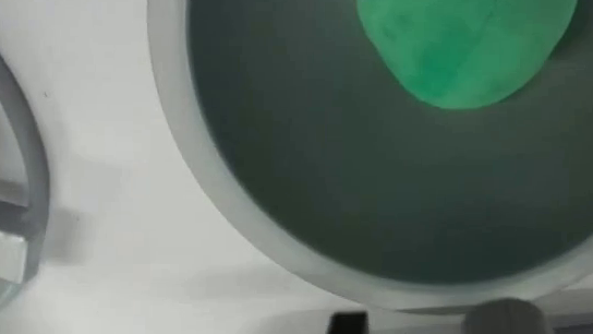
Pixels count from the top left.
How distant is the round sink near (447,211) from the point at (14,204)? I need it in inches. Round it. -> 5 inches
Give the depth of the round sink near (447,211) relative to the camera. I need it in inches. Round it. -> 10 inches
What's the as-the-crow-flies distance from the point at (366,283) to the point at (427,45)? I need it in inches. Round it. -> 3 inches
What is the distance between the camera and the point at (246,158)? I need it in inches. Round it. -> 10 inches
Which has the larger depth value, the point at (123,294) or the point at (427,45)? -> The point at (123,294)
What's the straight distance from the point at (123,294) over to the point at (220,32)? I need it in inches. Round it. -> 4 inches
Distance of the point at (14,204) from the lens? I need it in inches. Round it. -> 10 inches
